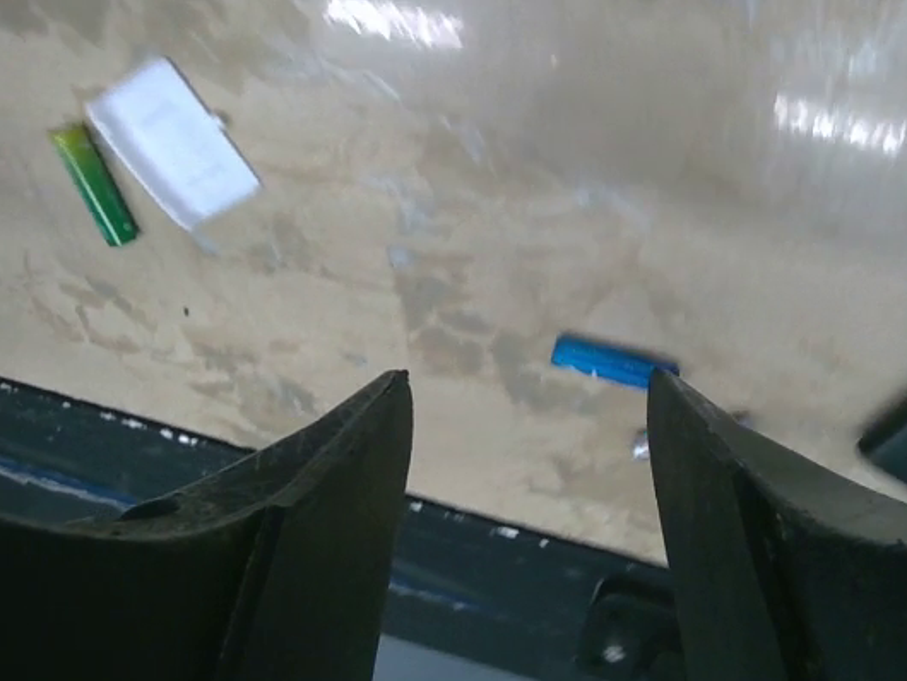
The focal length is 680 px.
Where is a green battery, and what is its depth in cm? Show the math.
Position in the image: (88, 170)
Edge pixels: (64, 126), (127, 242)
Span in the image = √((127 - 64)² + (242 - 126)²) = 132 px
Real span ≈ 4.3 cm
Distance = focal length · real span / span in the image = 680 · 4.3 / 132 = 22.2 cm
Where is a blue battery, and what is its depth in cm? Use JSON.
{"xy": [628, 367], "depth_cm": 23.1}
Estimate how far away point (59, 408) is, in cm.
31.5
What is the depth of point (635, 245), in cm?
20.7
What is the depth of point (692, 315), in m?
0.217
